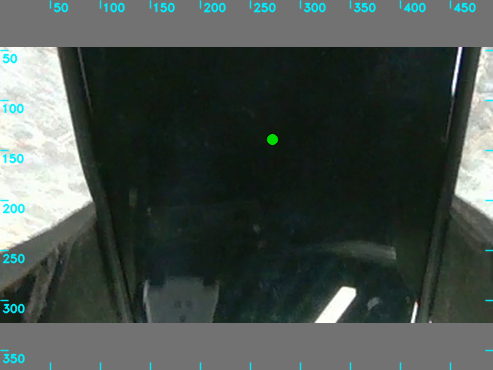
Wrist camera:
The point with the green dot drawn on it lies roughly 4.5 centimeters from the fingertips.
